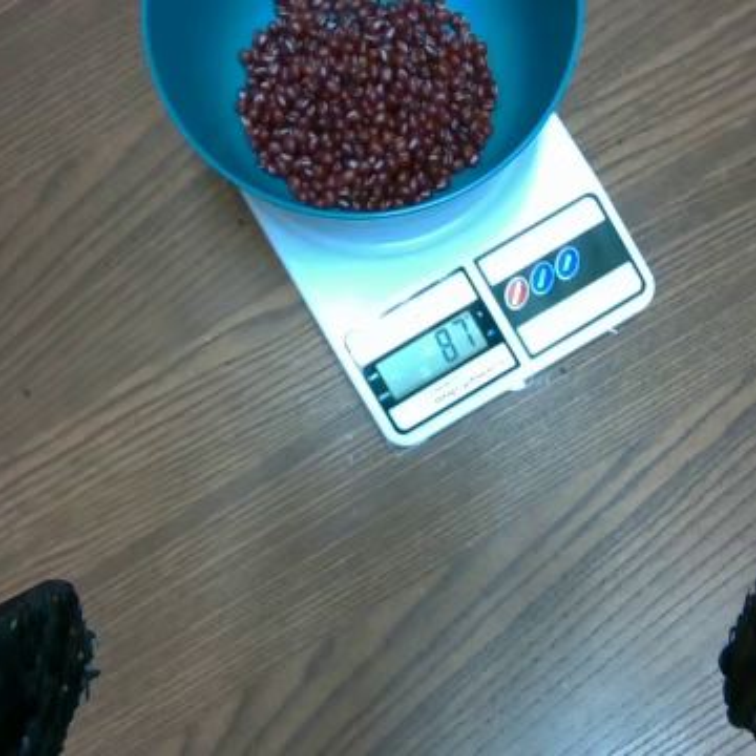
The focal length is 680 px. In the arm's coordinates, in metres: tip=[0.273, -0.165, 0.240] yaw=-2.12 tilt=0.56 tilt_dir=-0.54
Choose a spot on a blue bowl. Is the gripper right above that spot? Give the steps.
Blue bowl: at (198, 30)
Where the gripper would land: (422, 499)
Gap right in the image ≈ -0.098 m
Gap up in the image ≈ 0.200 m
Image right, in the arm's axes = (cos(yaw), sin(yaw)) = (cos(-2.12), sin(-2.12)) = (-0.522, -0.853)
Image up, in the arm's axes = (-sin(yaw), cos(yaw)) = (0.853, -0.522)
Move = gap right * image right + gap up * image up = -0.098 * (-0.522, -0.853) + 0.200 * (0.853, -0.522) = (0.222, -0.021) m
Target = tip + move = (0.273, -0.165) + (0.222, -0.021) = (0.495, -0.186) m
Distance to move = sqrt(0.222^2 + (-0.021)^2) = 0.223 m
Lined up (within 0.02 m)? 0.223 >= 0.02, so no
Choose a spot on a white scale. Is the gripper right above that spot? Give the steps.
White scale: at (465, 290)
Where the gripper would land: (422, 499)
Gap right in the image ≈ 0.019 m
Gap up in the image ≈ 0.101 m
Image right, in the arm's axes = (cos(yaw), sin(yaw)) = (cos(-2.12), sin(-2.12)) = (-0.522, -0.853)
Image up, in the arm's axes = (-sin(yaw), cos(yaw)) = (0.853, -0.522)
Move = gap right * image right + gap up * image up = 0.019 * (-0.522, -0.853) + 0.101 * (0.853, -0.522) = (0.076, -0.069) m
Target = tip + move = (0.273, -0.165) + (0.076, -0.069) = (0.349, -0.234) m
Distance to move = sqrt(0.076^2 + (-0.069)^2) = 0.103 m
Lined up (within 0.02 m)? 0.103 >= 0.02, so no
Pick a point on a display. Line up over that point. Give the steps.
Display: at (450, 343)
Where the gripper would land: (422, 499)
Gap right in the image ≈ 0.012 m
Gap up in the image ≈ 0.076 m
Image right, in the arm's axes = (cos(yaw), sin(yaw)) = (cos(-2.12), sin(-2.12)) = (-0.522, -0.853)
Image up, in the arm's axes = (-sin(yaw), cos(yaw)) = (0.853, -0.522)
Move = gap right * image right + gap up * image up = 0.012 * (-0.522, -0.853) + 0.076 * (0.853, -0.522) = (0.059, -0.050) m
Target = tip + move = (0.273, -0.165) + (0.059, -0.050) = (0.332, -0.215) m
Distance to move = sqrt(0.059^2 + (-0.050)^2) = 0.077 m
Lined up already (within 0.02 m)? 0.077 >= 0.02, so no
